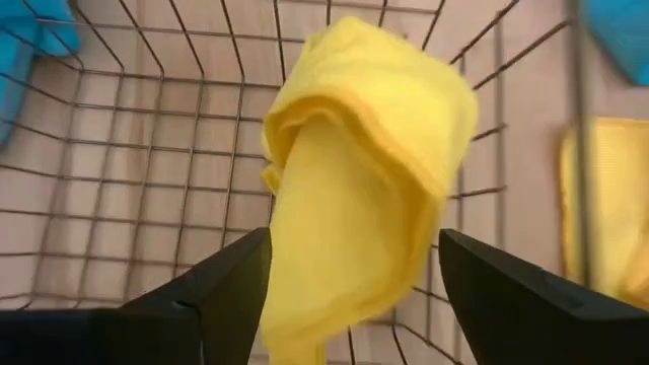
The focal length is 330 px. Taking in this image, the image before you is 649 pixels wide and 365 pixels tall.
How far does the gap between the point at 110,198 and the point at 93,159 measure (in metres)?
0.030

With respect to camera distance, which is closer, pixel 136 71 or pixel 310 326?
pixel 310 326

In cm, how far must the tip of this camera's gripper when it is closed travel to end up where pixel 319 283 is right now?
3.8

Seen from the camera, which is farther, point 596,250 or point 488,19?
point 488,19

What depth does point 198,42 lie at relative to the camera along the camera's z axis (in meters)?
0.236

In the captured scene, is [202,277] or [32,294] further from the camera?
[32,294]

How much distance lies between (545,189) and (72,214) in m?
0.316

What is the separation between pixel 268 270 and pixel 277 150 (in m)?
0.069

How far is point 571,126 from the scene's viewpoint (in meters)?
0.229

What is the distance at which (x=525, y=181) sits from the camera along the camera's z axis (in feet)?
0.730

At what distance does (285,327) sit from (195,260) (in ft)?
0.331

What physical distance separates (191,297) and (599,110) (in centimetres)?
28.7

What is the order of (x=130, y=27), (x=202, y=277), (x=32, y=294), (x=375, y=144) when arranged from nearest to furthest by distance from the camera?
(x=202, y=277) → (x=375, y=144) → (x=32, y=294) → (x=130, y=27)

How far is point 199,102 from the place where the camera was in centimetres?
22.8

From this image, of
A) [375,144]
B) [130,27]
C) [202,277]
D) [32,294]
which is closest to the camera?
[202,277]

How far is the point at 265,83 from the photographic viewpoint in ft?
0.759

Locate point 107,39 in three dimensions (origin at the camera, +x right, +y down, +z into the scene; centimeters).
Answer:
(-15.7, -10.5, 23.5)

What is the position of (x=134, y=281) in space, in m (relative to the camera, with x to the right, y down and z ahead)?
(-0.122, 0.062, 0.208)

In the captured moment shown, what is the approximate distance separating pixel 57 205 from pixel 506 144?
305 mm

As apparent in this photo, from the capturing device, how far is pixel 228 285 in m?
0.070

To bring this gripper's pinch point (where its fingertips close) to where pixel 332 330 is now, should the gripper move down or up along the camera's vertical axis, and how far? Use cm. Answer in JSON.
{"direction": "down", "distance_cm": 4.3}

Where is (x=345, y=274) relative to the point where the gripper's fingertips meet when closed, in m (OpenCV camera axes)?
(-0.003, 0.019, 0.027)

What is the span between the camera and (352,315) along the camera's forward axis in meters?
0.137

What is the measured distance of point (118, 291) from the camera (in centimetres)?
20.7

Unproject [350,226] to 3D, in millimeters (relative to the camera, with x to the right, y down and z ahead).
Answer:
(10, 17, 135)

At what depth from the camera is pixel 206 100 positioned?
0.229m

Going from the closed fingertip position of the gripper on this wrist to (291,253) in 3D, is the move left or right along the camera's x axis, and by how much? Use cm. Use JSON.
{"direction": "left", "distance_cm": 2.5}
